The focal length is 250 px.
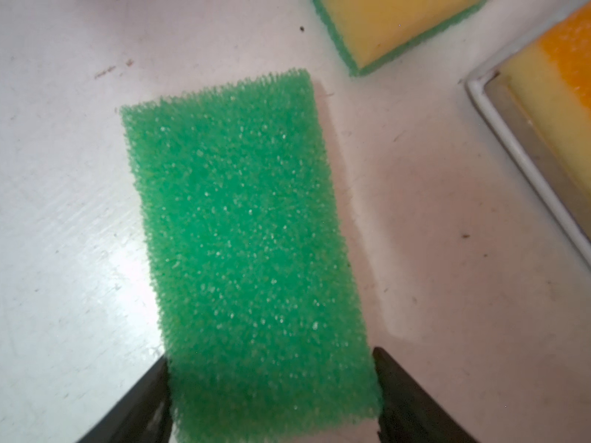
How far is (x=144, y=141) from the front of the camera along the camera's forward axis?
8.0 centimetres

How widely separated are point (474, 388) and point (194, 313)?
0.381 feet

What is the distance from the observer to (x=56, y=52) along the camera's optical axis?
0.097 metres

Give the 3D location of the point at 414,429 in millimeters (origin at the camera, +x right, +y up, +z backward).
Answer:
(31, -52, -70)

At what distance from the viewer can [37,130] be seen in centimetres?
9.4

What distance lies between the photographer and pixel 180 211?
0.261ft

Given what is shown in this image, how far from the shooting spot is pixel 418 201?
0.112 meters

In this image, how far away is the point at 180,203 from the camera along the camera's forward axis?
8.0cm

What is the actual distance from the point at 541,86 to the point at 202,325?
0.141 meters

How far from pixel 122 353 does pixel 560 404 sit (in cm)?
18.0

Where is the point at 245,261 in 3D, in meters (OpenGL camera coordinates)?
(-0.017, -0.012, -0.081)

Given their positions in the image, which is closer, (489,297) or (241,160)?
(241,160)

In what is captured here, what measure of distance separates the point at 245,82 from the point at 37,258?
0.111 meters

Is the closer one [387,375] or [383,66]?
[387,375]

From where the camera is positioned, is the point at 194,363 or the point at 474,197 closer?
the point at 194,363

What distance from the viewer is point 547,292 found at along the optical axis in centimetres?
11.6

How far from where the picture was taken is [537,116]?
104 millimetres

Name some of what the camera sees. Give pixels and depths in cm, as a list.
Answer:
- green sponge (236, 230): 8.1 cm
